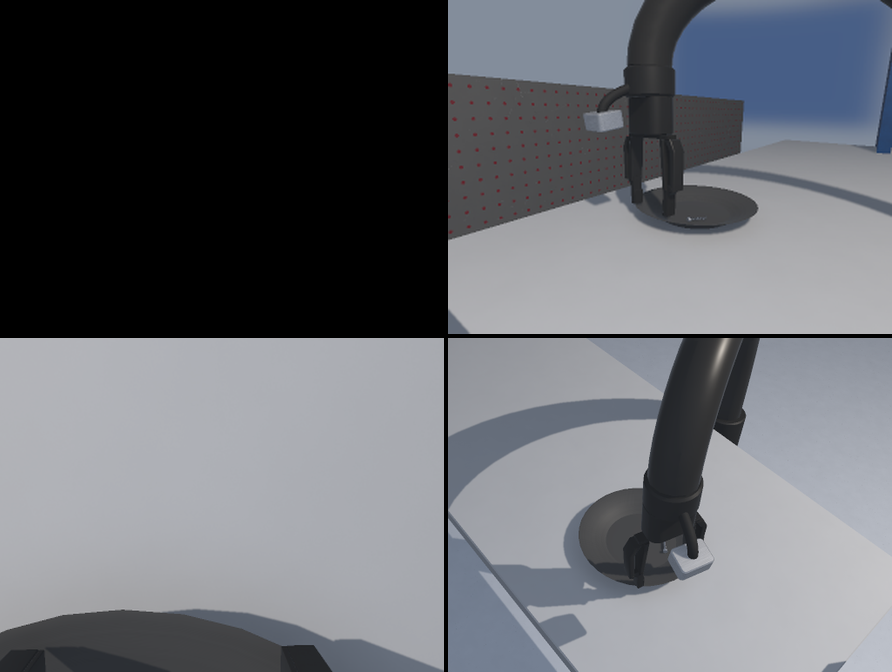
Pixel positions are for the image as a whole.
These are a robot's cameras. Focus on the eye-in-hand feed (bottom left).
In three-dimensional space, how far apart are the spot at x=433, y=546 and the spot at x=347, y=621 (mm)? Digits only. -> 39
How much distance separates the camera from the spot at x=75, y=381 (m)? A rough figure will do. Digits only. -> 0.14
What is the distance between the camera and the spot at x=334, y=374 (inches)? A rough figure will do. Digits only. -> 6
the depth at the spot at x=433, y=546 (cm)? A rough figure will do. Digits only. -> 15
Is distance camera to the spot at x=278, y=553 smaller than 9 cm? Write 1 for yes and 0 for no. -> 0
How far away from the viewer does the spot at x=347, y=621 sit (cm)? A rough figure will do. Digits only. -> 16
